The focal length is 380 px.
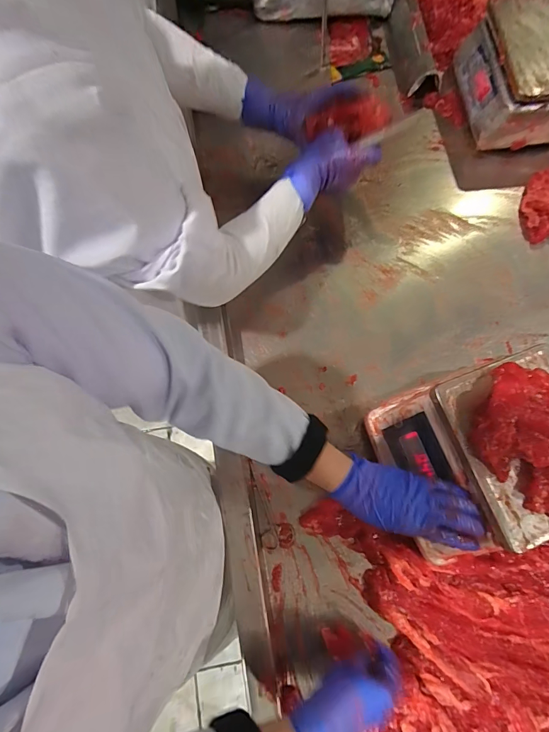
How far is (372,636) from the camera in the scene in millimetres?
471

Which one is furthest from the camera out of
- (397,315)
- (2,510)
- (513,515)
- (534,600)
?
(397,315)

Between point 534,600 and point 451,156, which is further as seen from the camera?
point 451,156

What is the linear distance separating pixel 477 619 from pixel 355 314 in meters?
0.480

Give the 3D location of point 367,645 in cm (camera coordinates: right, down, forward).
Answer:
(12.6, 37.5, 46.4)

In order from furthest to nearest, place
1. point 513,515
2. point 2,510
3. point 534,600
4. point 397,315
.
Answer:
point 397,315, point 534,600, point 513,515, point 2,510

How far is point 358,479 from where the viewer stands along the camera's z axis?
422 mm

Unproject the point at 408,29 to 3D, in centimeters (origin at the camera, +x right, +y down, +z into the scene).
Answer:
(26.0, -63.2, 76.0)

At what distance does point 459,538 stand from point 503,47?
32.09 inches

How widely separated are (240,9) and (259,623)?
1.094 metres

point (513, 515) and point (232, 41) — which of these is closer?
point (513, 515)

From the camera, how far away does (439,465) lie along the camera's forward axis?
17.62 inches

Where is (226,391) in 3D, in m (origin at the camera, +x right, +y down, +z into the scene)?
(-0.045, 0.027, 0.375)

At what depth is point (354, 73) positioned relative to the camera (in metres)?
0.817

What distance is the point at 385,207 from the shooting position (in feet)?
2.277

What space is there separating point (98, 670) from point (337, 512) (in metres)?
0.383

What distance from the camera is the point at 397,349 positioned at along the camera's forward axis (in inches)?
24.33

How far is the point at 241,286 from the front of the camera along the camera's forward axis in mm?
524

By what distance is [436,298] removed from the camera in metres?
0.653

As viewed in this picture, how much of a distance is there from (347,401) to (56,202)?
427 mm

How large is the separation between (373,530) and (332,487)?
5.42 inches

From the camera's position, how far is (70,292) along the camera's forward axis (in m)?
0.276

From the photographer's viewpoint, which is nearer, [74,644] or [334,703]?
[74,644]
